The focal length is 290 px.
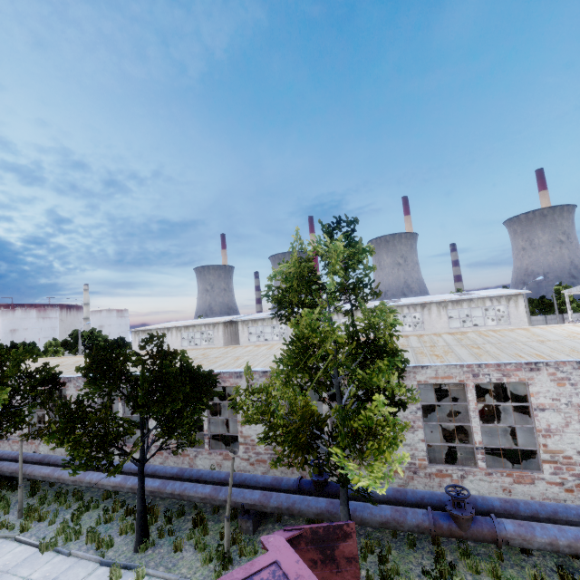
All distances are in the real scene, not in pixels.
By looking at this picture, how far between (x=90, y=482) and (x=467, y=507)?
14487 mm

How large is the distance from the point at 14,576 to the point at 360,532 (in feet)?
36.3

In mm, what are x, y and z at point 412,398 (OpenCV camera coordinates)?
(3755, 3311, 8867)

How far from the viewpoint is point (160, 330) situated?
43.8 m

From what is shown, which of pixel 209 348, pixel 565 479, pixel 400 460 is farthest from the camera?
pixel 209 348

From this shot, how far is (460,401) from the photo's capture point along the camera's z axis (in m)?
21.7

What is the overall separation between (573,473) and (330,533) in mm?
9840

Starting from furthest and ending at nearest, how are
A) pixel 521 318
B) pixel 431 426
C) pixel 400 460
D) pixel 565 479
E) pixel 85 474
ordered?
pixel 521 318, pixel 431 426, pixel 85 474, pixel 565 479, pixel 400 460

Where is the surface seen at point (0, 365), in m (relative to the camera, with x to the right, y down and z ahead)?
(-14.86, 3.88, 14.88)

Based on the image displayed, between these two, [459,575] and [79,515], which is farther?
[79,515]

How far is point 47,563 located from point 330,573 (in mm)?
10214

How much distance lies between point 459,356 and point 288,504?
856 cm

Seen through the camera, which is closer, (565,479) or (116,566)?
(116,566)

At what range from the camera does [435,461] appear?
44.5 feet

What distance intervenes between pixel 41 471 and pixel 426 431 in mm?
19995

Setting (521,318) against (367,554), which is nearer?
(367,554)

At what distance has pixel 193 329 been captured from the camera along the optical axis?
41.9 m

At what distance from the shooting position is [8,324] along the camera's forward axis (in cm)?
7825

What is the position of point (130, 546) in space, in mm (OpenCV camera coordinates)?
(-5494, 8825, 9961)

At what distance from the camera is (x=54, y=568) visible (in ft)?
30.5

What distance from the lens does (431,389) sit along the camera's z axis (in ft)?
69.9

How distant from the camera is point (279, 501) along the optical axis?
979 centimetres

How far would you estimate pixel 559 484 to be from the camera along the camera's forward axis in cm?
995
